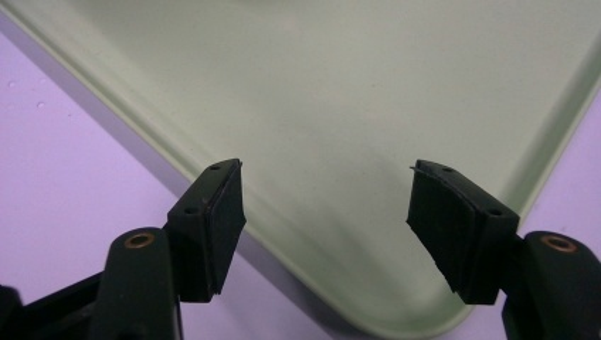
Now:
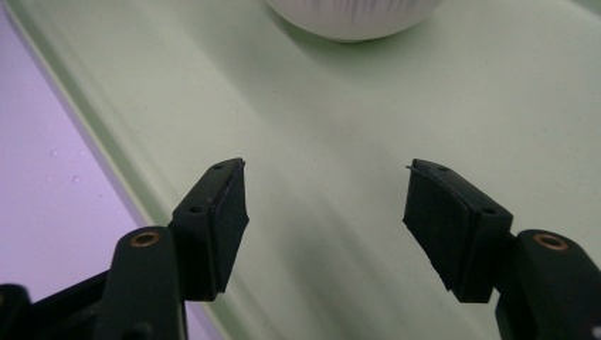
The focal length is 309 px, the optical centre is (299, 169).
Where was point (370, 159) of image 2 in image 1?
[322, 56]
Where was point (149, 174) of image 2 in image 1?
[116, 91]
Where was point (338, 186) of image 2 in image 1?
[296, 80]
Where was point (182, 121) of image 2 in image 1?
[141, 42]
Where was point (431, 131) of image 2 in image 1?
[372, 29]
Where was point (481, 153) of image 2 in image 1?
[415, 43]
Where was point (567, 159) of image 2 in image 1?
[484, 41]
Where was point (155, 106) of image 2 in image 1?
[112, 32]
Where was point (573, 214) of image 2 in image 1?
[492, 81]
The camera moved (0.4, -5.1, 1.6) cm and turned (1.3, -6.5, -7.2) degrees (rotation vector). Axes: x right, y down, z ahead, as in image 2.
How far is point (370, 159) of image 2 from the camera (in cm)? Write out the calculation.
In image 1: (322, 56)
Lens distortion: small
With the camera's turn undone = (322, 56) rotated by (-1.3, 6.5, 7.2) degrees = (371, 68)
Shift in y = 68 - 159 = -91 px
Pixels from centre = 68 - 169 = -101 px
Depth = (focal length · move down - pixels from centre · move ahead) / shift = (309 · (-5.1) - (-101) · 1.6) / (-91) = (-1575.9 - (-161.6)) / (-91) = -1414.3 / (-91) = 15.5 cm
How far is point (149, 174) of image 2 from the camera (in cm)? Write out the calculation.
In image 1: (116, 91)
Lens distortion: small
With the camera's turn undone = (116, 91) rotated by (-1.3, 6.5, 7.2) degrees = (171, 84)
Shift in y = 84 - 174 = -90 px
Pixels from centre = 84 - 169 = -85 px
Depth = (focal length · move down - pixels from centre · move ahead) / shift = (309 · (-5.1) - (-85) · 1.6) / (-90) = (-1575.9 - (-136)) / (-90) = -1439.9 / (-90) = 16.0 cm
